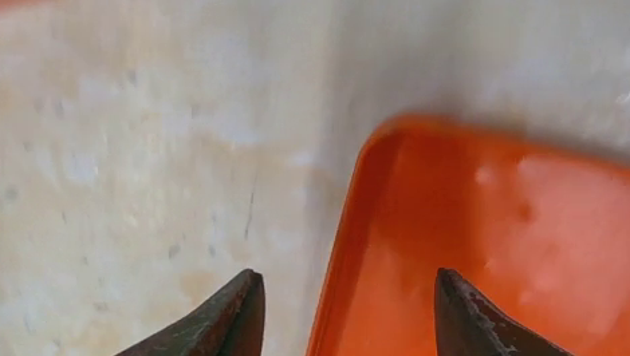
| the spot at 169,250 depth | 0.200 m |
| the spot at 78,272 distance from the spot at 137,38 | 0.087 m |
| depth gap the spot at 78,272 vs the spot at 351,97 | 0.041 m |
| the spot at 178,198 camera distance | 0.193 m |
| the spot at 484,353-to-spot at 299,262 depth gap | 0.101 m |
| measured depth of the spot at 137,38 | 0.181 m |
